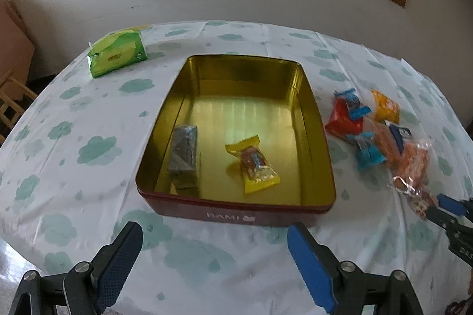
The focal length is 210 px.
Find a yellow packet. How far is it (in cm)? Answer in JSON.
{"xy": [260, 175], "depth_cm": 20.9}
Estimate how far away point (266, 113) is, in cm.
28.0
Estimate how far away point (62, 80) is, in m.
0.412
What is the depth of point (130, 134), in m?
0.272
